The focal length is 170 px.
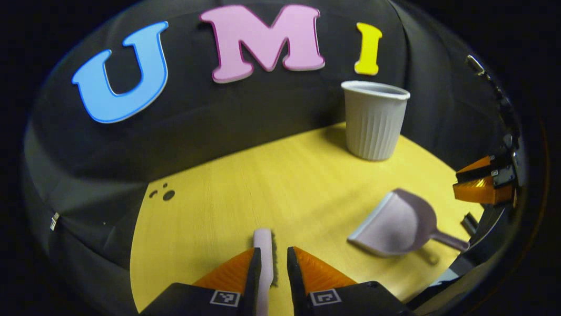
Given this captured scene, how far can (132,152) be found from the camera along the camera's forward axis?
32.2 cm

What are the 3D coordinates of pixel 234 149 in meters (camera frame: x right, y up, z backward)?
(-0.134, 0.029, -0.475)

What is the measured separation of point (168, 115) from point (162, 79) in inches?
4.13

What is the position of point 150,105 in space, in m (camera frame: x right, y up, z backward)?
(-0.292, 0.147, -0.284)

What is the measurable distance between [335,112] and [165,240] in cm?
66.1

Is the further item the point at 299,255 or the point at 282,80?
the point at 282,80

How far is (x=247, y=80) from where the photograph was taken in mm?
355

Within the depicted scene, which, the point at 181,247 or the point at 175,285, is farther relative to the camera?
the point at 181,247

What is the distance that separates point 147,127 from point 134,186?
0.25 metres

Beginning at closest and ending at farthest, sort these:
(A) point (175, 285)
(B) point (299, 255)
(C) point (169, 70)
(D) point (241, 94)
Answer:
(A) point (175, 285), (B) point (299, 255), (C) point (169, 70), (D) point (241, 94)

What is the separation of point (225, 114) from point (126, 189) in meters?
0.44

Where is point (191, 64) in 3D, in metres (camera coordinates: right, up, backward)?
(-0.183, 0.236, -0.272)

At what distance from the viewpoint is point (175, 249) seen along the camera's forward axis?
278 mm

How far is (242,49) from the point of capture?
0.29 m

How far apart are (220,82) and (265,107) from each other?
141mm

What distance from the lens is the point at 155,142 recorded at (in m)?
0.35

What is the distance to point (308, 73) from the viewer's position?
1.317ft

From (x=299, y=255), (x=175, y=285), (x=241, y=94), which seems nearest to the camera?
(x=175, y=285)

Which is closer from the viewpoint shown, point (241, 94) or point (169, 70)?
point (169, 70)

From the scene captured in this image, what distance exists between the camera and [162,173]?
413 millimetres

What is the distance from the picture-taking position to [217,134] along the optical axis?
42.0 cm

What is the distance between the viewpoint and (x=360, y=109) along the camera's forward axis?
13.99 inches

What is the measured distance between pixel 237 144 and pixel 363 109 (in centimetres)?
35.0
